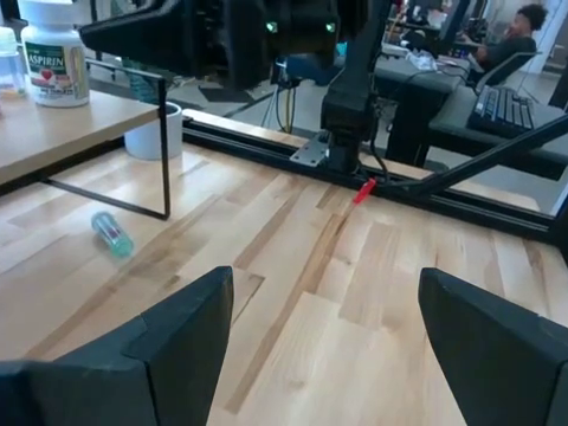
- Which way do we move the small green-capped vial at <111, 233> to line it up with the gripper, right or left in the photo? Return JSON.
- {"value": "right"}
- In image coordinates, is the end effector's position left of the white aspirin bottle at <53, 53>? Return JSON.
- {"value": false}
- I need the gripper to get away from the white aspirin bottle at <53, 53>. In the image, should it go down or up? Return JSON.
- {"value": "down"}
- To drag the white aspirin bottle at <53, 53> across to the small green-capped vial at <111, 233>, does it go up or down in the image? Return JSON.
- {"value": "down"}
